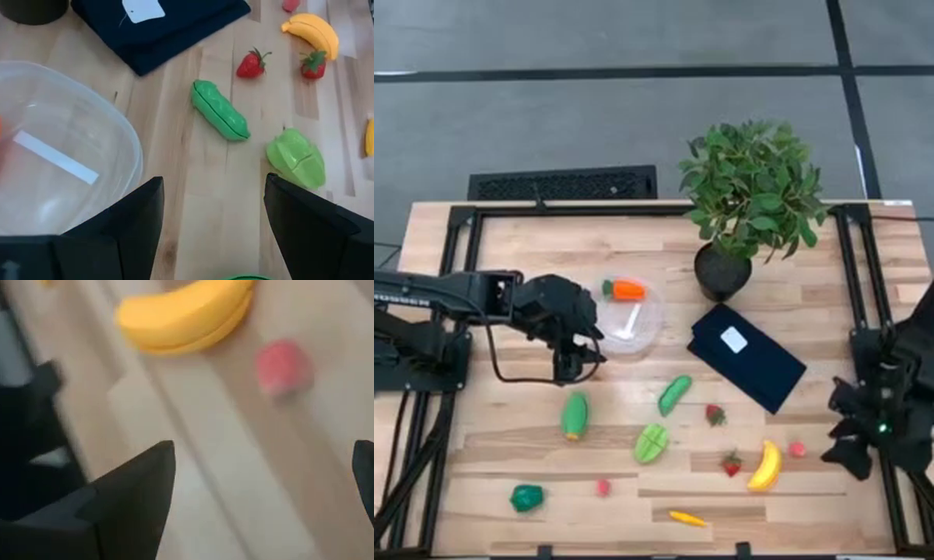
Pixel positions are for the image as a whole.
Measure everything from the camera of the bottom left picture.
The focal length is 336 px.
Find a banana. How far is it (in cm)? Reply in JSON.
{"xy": [186, 310], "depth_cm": 17.3}
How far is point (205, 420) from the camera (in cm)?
20.9
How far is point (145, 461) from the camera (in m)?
0.09
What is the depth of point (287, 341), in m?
0.18
